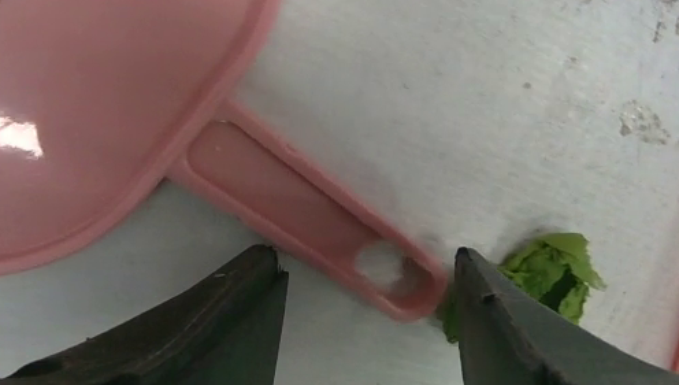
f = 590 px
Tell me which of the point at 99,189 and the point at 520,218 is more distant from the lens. the point at 520,218
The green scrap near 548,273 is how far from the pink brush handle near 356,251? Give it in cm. approx. 5.6 centimetres
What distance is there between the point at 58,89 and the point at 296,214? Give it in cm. approx. 6.0 centimetres
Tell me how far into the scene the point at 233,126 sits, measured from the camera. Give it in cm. approx. 14.0 centimetres
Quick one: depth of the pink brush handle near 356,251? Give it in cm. approx. 16.0 centimetres
